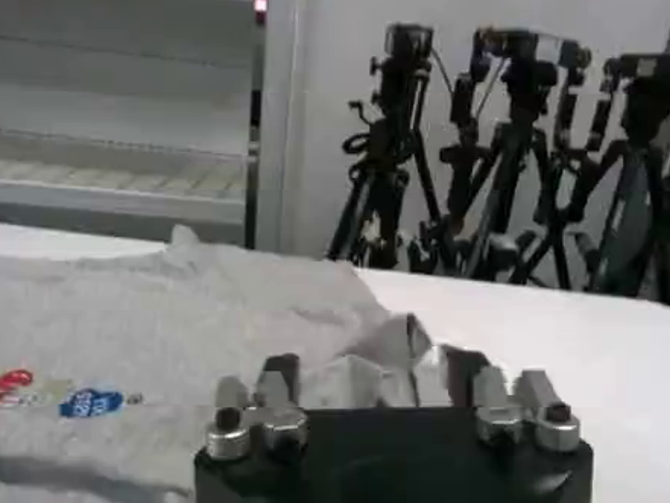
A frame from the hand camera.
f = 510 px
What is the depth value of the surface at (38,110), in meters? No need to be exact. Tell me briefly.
The distance between the lens and the surface at (38,110) is 1.21 m.

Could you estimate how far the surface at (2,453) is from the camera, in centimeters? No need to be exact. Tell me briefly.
The surface at (2,453) is at a depth of 24 cm.

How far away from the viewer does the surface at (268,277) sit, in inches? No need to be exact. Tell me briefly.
Relative to the camera, the surface at (268,277) sits at a depth of 18 in.

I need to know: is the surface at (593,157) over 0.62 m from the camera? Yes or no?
yes

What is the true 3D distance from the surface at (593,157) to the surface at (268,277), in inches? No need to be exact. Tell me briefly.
The surface at (268,277) lies at a distance from the surface at (593,157) of about 39 in.

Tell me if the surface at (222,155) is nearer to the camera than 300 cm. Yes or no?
yes

